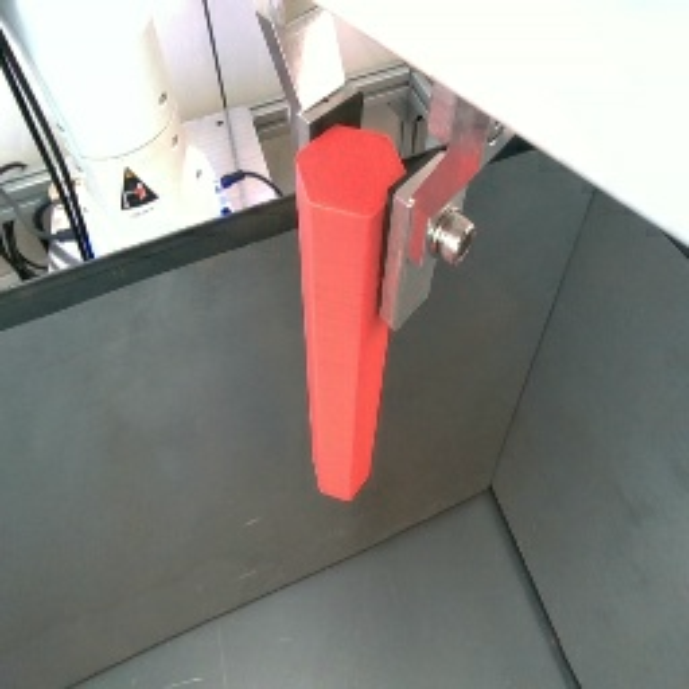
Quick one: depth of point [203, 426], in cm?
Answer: 31.5 centimeters
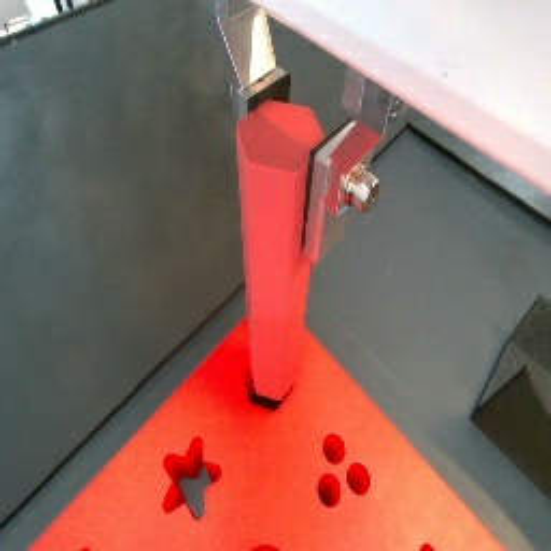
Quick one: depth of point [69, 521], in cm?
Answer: 20.1 centimeters
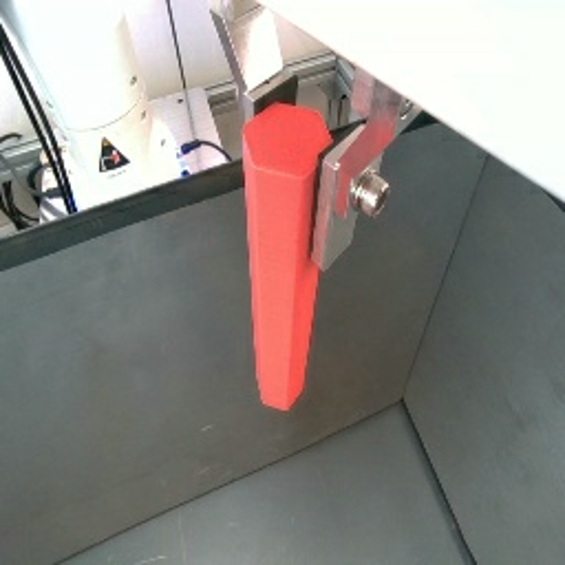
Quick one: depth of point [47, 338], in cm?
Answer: 29.2 centimeters
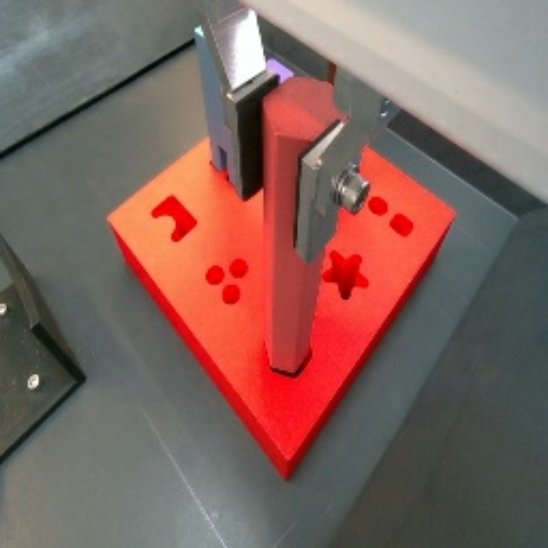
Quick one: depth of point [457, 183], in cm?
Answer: 39.3 centimeters
